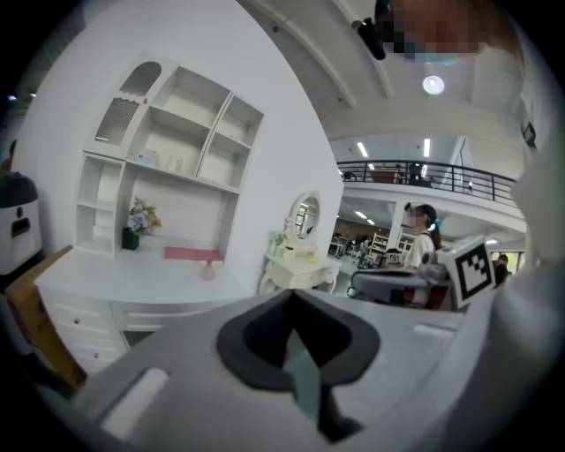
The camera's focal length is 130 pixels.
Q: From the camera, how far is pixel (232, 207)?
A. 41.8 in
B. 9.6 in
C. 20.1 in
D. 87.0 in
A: A. 41.8 in
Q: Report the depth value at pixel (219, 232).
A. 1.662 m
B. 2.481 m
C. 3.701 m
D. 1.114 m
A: D. 1.114 m
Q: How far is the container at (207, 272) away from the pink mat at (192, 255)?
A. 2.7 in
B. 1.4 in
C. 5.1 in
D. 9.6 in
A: D. 9.6 in
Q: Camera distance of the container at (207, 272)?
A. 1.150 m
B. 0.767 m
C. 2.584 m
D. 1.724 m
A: B. 0.767 m
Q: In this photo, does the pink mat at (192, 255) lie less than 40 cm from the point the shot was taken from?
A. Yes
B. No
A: B. No
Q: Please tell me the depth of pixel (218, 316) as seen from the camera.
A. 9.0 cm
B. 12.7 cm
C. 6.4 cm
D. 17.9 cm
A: C. 6.4 cm
